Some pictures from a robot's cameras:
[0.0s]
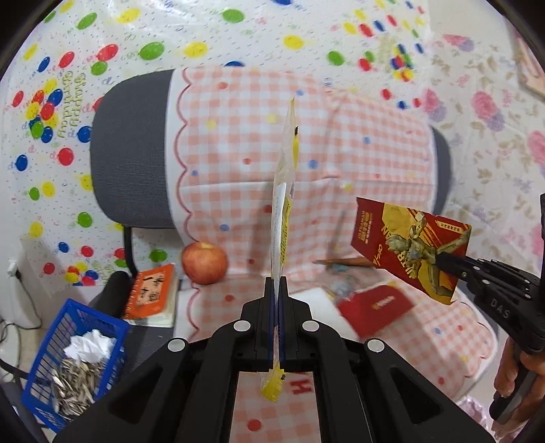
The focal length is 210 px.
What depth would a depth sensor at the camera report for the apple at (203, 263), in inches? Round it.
About 12 inches.
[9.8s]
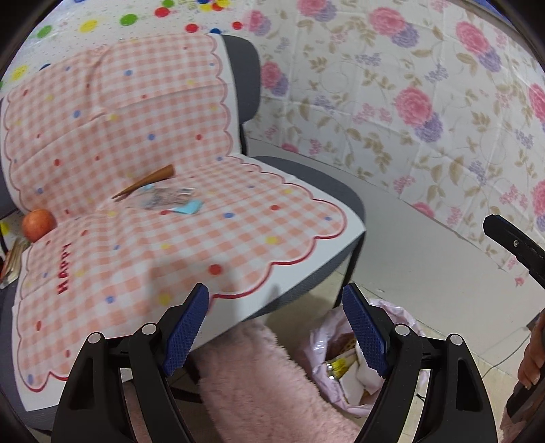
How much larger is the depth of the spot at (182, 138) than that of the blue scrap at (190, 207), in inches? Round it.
About 4 inches.
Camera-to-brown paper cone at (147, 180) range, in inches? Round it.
About 14 inches.
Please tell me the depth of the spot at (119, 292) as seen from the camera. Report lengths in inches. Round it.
About 7 inches.
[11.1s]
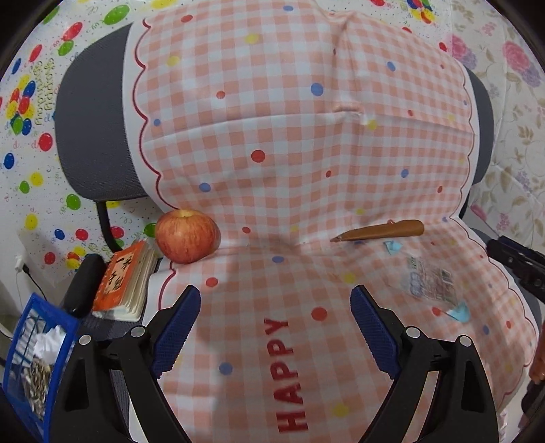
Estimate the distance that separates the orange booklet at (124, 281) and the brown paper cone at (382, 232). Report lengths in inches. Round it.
About 14 inches.
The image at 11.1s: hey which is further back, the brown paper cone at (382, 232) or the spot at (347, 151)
The brown paper cone at (382, 232).
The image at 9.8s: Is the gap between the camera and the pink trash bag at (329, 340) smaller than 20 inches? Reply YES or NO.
YES.
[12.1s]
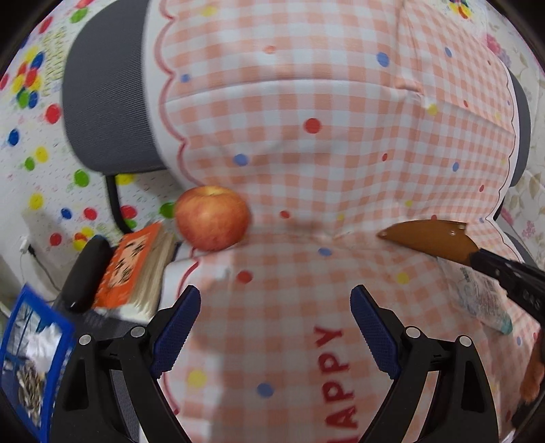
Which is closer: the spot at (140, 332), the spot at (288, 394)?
The spot at (140, 332).
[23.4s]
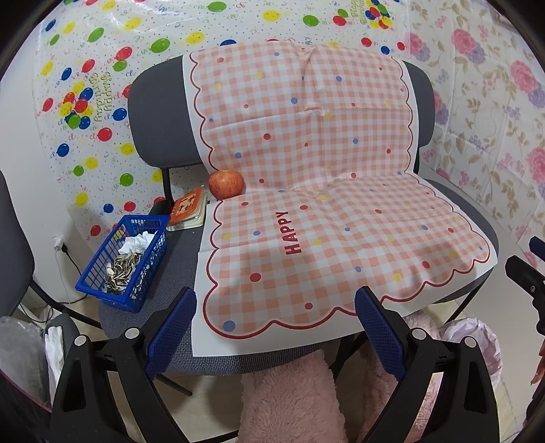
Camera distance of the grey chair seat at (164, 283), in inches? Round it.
About 11 inches.
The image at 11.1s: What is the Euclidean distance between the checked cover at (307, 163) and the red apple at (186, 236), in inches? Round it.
About 7 inches.
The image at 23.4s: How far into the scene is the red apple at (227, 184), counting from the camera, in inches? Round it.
About 17 inches.
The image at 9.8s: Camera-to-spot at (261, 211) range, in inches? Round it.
About 13 inches.
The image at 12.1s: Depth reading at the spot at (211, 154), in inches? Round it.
About 8 inches.
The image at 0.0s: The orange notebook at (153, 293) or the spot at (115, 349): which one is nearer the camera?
The spot at (115, 349).
